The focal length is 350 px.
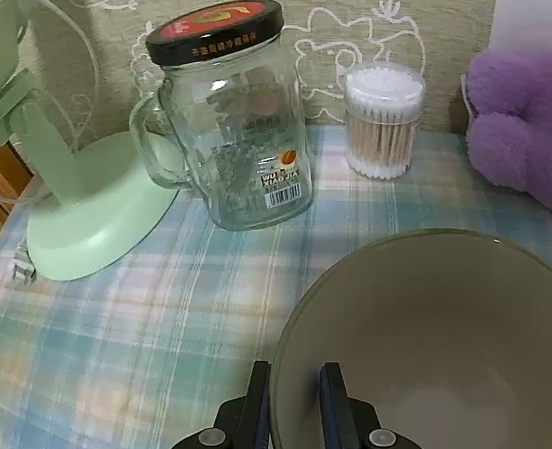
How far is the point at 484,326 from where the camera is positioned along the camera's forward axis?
12.9 centimetres

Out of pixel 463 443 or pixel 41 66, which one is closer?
pixel 463 443

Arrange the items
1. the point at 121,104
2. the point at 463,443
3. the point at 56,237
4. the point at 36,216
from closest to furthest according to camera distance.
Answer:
the point at 463,443 → the point at 56,237 → the point at 36,216 → the point at 121,104

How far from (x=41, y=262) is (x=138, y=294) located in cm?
11.4

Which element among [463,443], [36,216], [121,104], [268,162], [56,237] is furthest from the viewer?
[121,104]

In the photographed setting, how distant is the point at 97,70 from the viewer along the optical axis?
0.289 m

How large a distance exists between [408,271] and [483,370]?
62 mm

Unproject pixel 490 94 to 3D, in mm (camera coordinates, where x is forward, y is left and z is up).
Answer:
(206, -154, 103)

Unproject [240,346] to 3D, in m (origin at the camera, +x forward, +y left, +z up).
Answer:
(0.186, 0.021, -0.069)

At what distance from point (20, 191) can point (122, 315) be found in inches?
13.36

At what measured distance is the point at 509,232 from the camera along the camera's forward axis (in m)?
0.206

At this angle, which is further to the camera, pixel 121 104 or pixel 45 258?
pixel 121 104

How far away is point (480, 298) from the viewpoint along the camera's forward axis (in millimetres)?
128

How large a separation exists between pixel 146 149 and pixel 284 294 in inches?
4.96

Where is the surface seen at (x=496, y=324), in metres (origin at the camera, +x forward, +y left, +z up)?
(0.124, -0.098, -0.041)

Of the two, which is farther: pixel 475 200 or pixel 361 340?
pixel 475 200

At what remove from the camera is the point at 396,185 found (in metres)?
0.248

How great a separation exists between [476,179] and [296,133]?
0.157m

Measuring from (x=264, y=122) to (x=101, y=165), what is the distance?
0.637 ft

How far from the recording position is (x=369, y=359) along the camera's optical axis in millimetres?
130

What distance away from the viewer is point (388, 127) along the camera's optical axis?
8.51 inches

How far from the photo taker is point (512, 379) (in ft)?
0.382

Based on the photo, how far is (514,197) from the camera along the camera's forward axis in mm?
226
